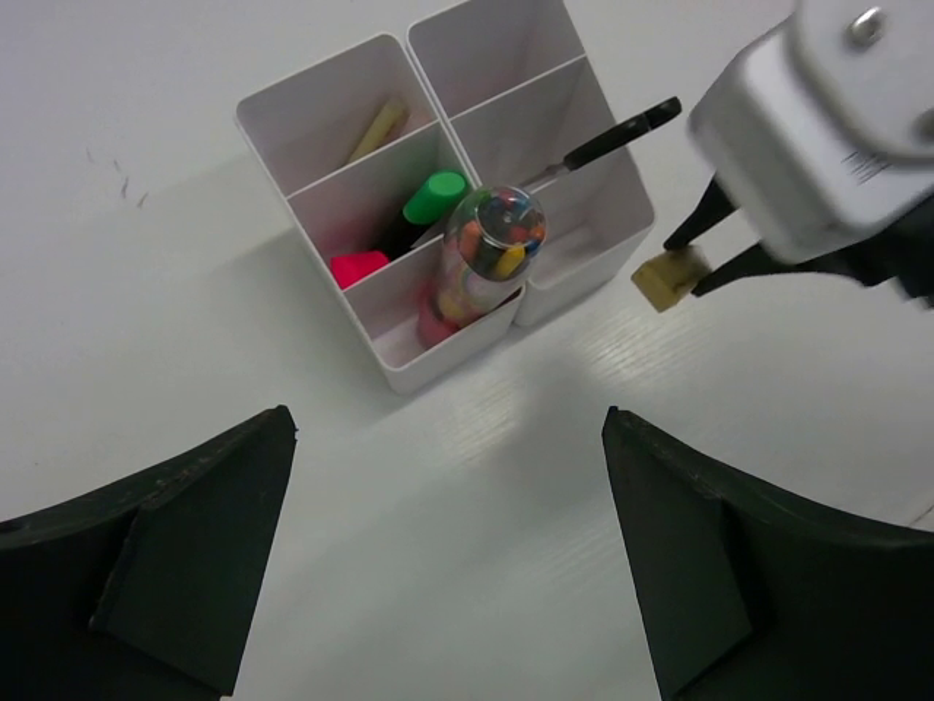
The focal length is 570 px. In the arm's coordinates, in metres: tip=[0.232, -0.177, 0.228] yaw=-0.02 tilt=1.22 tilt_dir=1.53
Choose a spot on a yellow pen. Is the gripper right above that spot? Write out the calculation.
Yellow pen: pixel (378, 129)
Where the gripper would land: (441, 502)
Error right in the picture ≈ -0.039 m
Error up in the picture ≈ 0.207 m
Picture right, in the arm's axes = (cos(yaw), sin(yaw)) = (cos(-0.02), sin(-0.02)) = (1.000, -0.020)
Picture up, in the arm's axes = (-sin(yaw), cos(yaw)) = (0.020, 1.000)
Move = error right × picture right + error up × picture up = -0.039 × (1.000, -0.020) + 0.207 × (0.020, 1.000) = (-0.035, 0.208) m
New position = tip + move = (0.232, -0.177) + (-0.035, 0.208) = (0.197, 0.031) m
Distance to move = √((-0.035)² + 0.208²) = 0.211 m
Lined up (within 0.02 m)? 0.211 ≥ 0.02, so no
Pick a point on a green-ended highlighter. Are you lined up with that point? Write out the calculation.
Green-ended highlighter: pixel (434, 197)
Where the gripper would land: (441, 502)
Error right in the picture ≈ -0.006 m
Error up in the picture ≈ 0.149 m
Picture right, in the arm's axes = (cos(yaw), sin(yaw)) = (cos(-0.02), sin(-0.02)) = (1.000, -0.020)
Picture up, in the arm's axes = (-sin(yaw), cos(yaw)) = (0.020, 1.000)
Move = error right × picture right + error up × picture up = -0.006 × (1.000, -0.020) + 0.149 × (0.020, 1.000) = (-0.003, 0.149) m
New position = tip + move = (0.232, -0.177) + (-0.003, 0.149) = (0.229, -0.028) m
Distance to move = √((-0.003)² + 0.149²) = 0.149 m
Lined up (within 0.02 m)? 0.149 ≥ 0.02, so no
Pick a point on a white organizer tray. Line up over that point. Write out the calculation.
White organizer tray: pixel (313, 76)
Where the gripper would land: (441, 502)
Error right in the picture ≈ -0.068 m
Error up in the picture ≈ 0.200 m
Picture right, in the arm's axes = (cos(yaw), sin(yaw)) = (cos(-0.02), sin(-0.02)) = (1.000, -0.020)
Picture up, in the arm's axes = (-sin(yaw), cos(yaw)) = (0.020, 1.000)
Move = error right × picture right + error up × picture up = -0.068 × (1.000, -0.020) + 0.200 × (0.020, 1.000) = (-0.064, 0.201) m
New position = tip + move = (0.232, -0.177) + (-0.064, 0.201) = (0.168, 0.024) m
Distance to move = √((-0.064)² + 0.201²) = 0.211 m
Lined up already (within 0.02 m)? 0.211 ≥ 0.02, so no
